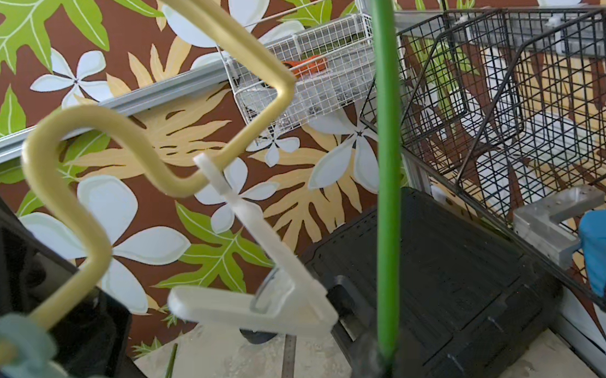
what's the real distance the flower stem at column 383, row 102 to the spot at pixel column 126, row 237
Roughly is fine.

They're about 75cm apart.

what's the real distance the spot at pixel column 569, row 372 to the spot at pixel column 497, row 61
Roughly is fine.

They're about 36cm apart.

what's the real distance the spot at pixel column 268, row 160 to the spot at pixel column 211, row 343
Roughly is fine.

They're about 32cm apart.

what's the real distance the spot at pixel column 132, row 227 to the spot at pixel column 353, row 116
Roughly is fine.

They're about 44cm apart.

Along the viewing direction, how far away is the flower stem at column 383, row 102? Roughly is fine.

That's 7cm.

From the camera's point of view, which is nearer: the spot at pixel column 268, row 160 or the spot at pixel column 497, row 61?

the spot at pixel column 497, row 61

farther from camera: the spot at pixel column 132, row 227 or the spot at pixel column 569, row 372?

The spot at pixel column 132, row 227 is further.

